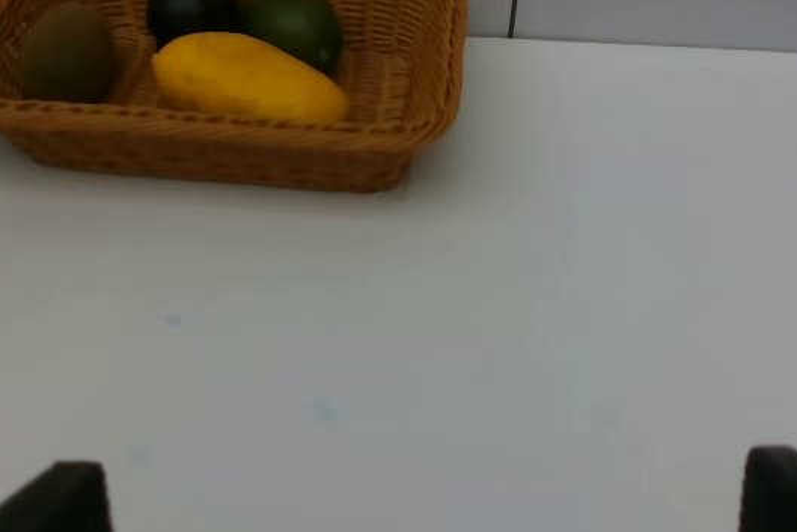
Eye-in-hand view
- If the arm's fingers were set just wide enough for the yellow mango located at (228, 74), would they be too wide for the orange-tan wicker basket located at (403, 8)?
- no
- If we keep only the pixel columns to the left of the kiwi located at (68, 56)'s center, is the yellow mango located at (228, 74)'s center kept?
- no
- Should I advise someone starting from the kiwi located at (68, 56) to search to the left in the image for the yellow mango located at (228, 74)?
- no
- Held up at the same distance, which would hide a smaller area of the wall behind it, the yellow mango located at (228, 74) or the orange-tan wicker basket located at (403, 8)?
- the yellow mango
